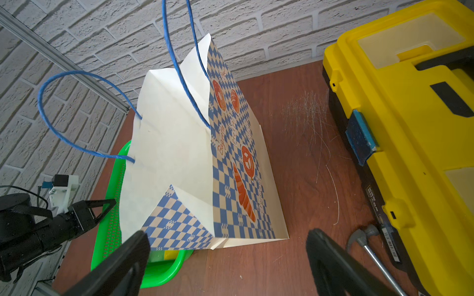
Going by the picture from the wrist, should the gripper shift up or shift down to point at the green basket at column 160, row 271? Use a full sentence.
=> In my own camera frame, to point at the green basket I have to go down.
I need the approach-axis distance from the fingertips to the green basket. In millimetres, please. A rough figure will do. Use a full sentence.
=> Projected onto the approach axis, the distance from the fingertips to the green basket comes to 139 mm.
Could you tell me how far to the left or right the green basket is from the fingers, in millimetres? A rough figure will do. Use a full sentence.
=> Centering the tool tip on the green basket calls for a sideways translation of 148 mm to the left.
